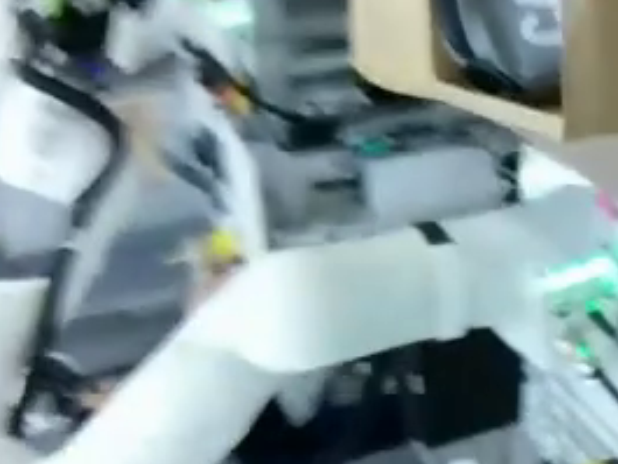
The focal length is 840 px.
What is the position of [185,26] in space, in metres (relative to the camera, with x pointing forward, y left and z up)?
(2.201, 0.334, 0.540)

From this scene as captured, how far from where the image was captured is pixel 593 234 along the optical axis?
81.5cm

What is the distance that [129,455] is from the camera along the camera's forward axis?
2.338 feet

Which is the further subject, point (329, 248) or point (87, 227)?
point (87, 227)

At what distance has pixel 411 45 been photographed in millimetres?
659

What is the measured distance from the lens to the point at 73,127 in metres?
0.876

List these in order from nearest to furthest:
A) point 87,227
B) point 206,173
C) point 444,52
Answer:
point 444,52, point 87,227, point 206,173

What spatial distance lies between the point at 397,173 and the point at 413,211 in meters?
0.123

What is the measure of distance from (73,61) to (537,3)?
1.651 feet

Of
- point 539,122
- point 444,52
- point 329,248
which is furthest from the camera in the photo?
point 329,248

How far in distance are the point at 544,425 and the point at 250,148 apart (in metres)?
1.514

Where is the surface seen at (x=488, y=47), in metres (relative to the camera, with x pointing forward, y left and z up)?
(0.546, -0.116, 0.123)

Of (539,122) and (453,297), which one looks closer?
(539,122)

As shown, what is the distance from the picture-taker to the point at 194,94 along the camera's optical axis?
299.6cm

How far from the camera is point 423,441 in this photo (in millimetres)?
2329

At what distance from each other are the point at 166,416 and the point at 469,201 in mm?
1929

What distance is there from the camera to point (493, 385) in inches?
91.64

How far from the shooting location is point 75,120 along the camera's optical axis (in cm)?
87.5

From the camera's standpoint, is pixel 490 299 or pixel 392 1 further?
pixel 490 299

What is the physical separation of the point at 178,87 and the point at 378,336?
2530mm

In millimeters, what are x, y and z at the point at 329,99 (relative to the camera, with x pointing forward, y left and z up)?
(2621, -59, 411)

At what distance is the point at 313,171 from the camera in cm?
254.6

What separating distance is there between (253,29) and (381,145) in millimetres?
569
